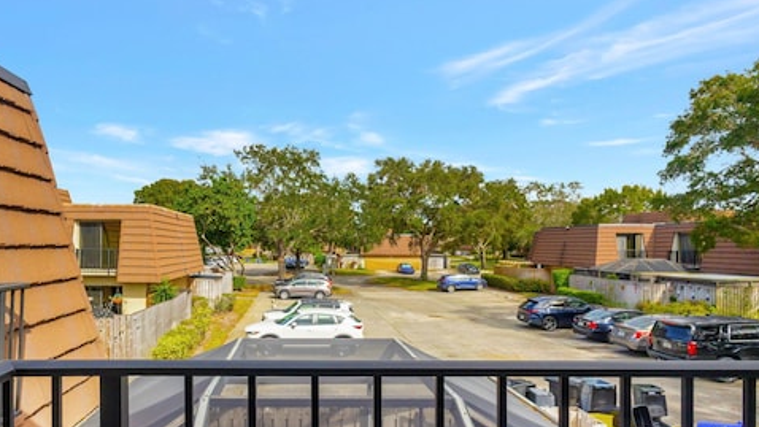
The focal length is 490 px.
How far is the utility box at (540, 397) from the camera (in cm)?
393.6
